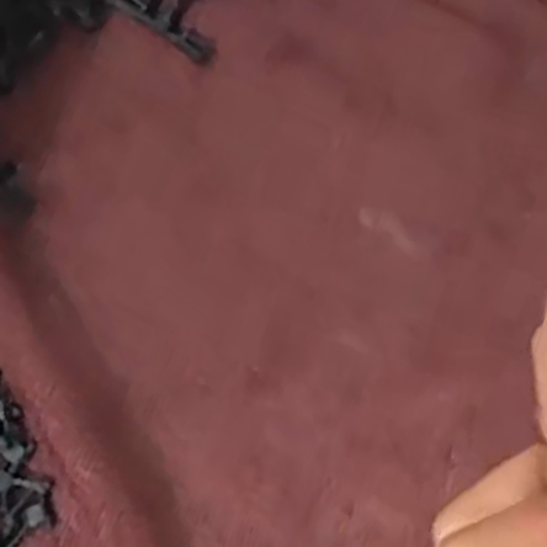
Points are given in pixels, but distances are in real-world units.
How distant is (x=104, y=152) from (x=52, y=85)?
0.038m

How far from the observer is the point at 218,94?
1.193 feet

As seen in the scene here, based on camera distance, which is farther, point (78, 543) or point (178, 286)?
point (178, 286)

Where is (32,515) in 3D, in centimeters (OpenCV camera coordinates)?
(-8.1, 8.1, 31.3)

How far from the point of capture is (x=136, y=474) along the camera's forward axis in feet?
1.024

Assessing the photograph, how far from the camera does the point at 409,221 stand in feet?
1.122

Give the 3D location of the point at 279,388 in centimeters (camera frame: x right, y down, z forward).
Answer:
(0.2, 4.1, 32.5)

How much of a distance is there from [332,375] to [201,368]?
1.85 inches

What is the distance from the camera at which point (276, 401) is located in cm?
32.4

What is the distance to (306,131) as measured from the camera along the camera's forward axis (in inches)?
14.02

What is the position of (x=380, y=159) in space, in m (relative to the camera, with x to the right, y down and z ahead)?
(0.041, -0.044, 0.347)

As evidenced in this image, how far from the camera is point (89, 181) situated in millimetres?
358

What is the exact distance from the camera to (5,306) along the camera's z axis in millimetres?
331

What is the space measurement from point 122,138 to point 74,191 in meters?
0.029

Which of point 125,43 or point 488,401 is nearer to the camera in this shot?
point 488,401

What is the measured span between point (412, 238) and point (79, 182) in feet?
0.433

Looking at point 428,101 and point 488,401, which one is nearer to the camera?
point 488,401

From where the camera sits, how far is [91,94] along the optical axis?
1.215ft

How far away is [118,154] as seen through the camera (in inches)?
14.23

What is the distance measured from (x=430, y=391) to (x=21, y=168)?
18.0cm

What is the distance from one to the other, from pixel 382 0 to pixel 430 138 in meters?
0.066
